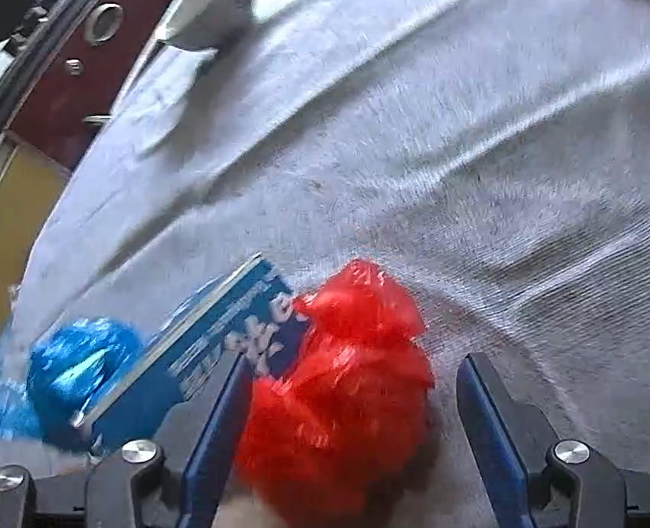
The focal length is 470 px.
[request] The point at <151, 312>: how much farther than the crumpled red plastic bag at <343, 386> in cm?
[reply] Approximately 16.6 centimeters.
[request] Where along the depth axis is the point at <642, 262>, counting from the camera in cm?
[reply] About 12.4 centimeters from the camera.
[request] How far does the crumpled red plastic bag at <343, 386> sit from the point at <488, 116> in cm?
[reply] ~13.2 centimeters
